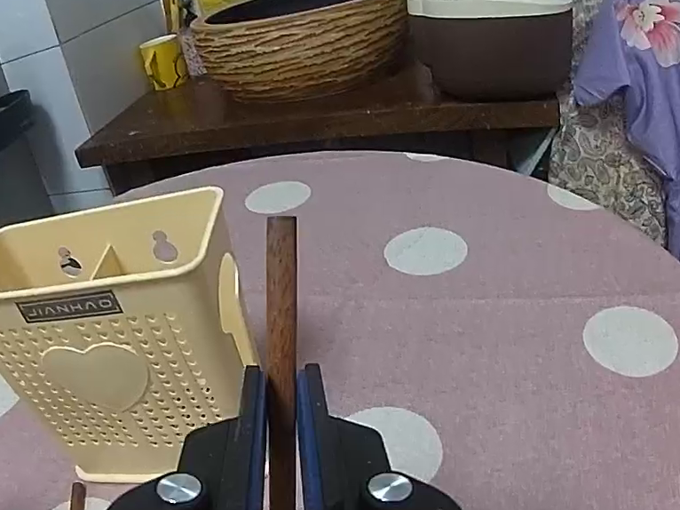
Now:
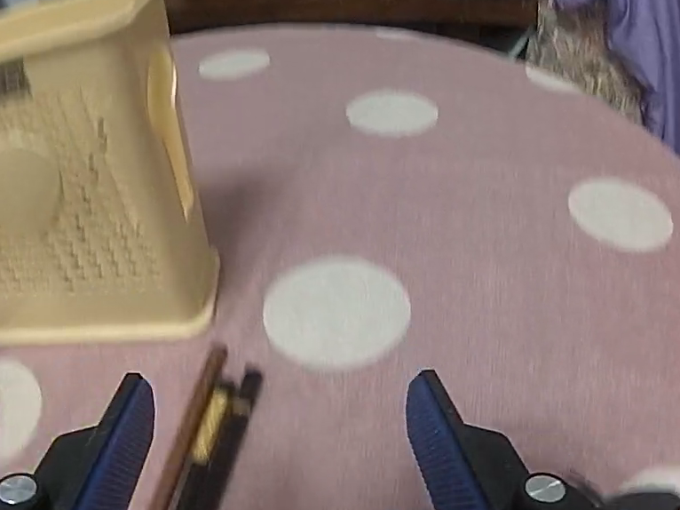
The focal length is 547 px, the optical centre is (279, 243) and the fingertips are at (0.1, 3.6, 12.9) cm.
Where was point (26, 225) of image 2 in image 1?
[116, 403]
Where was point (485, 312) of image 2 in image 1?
[505, 449]
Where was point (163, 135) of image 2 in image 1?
[230, 329]
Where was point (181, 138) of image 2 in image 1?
[243, 317]
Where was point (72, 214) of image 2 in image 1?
[157, 397]
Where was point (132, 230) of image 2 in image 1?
[209, 409]
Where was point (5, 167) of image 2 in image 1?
[98, 359]
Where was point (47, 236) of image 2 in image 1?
[135, 410]
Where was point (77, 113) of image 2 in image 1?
[162, 327]
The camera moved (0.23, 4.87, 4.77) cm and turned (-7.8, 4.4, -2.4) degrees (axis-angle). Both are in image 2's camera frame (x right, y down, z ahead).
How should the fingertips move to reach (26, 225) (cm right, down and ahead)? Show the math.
In image 1: (116, 403)
Lens distortion: too large to triangulate
Estimated depth ≈ 21.6 cm
Right of the camera ≈ -10.9 cm
Down from the camera ≈ -0.8 cm
From the fingertips = (right, down, depth) - fingertips = (-10.9, -0.8, 21.6) - (0.1, 3.6, 12.9) = (-11.0, -4.4, 8.7) cm
Would closing now pinch that exact spot? no
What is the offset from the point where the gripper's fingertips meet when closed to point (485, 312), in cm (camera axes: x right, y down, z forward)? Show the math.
In image 1: (505, 449)
Lens distortion: too large to triangulate
Estimated depth ≈ 24.8 cm
Right of the camera ≈ 9.9 cm
Down from the camera ≈ 3.3 cm
From the fingertips = (right, down, depth) - fingertips = (9.9, 3.3, 24.8) - (0.1, 3.6, 12.9) = (9.8, -0.3, 11.9) cm
Would closing now pinch that exact spot? no
